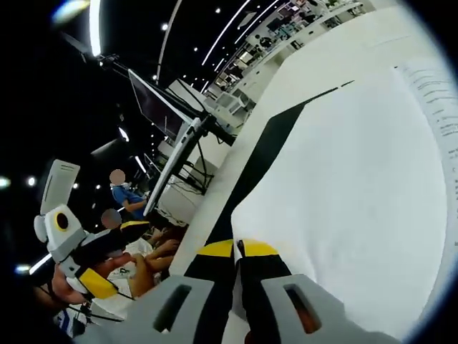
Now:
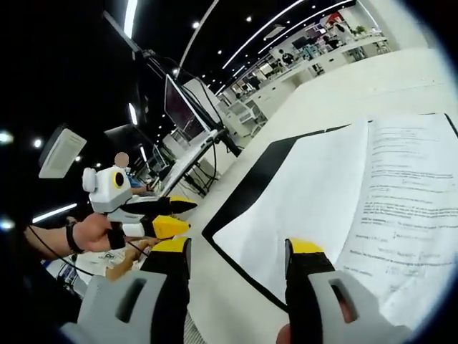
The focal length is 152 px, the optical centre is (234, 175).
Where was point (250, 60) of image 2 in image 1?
[228, 52]
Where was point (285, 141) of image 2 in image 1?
[289, 111]
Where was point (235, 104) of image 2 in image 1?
[222, 97]
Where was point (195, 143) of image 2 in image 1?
[178, 140]
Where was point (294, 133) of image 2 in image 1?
[298, 102]
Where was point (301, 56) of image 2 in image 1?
[279, 38]
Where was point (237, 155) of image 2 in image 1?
[231, 144]
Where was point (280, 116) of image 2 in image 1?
[273, 90]
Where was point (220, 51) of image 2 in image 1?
[196, 49]
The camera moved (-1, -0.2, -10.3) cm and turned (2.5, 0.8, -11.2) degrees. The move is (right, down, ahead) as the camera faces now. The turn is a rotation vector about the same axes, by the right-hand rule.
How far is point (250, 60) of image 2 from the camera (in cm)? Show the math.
In image 1: (228, 52)
Lens distortion: too large to triangulate
Estimated depth ≈ 431.9 cm
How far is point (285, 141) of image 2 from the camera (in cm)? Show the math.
In image 1: (289, 111)
Lens distortion: too large to triangulate
Estimated depth ≈ 37.9 cm
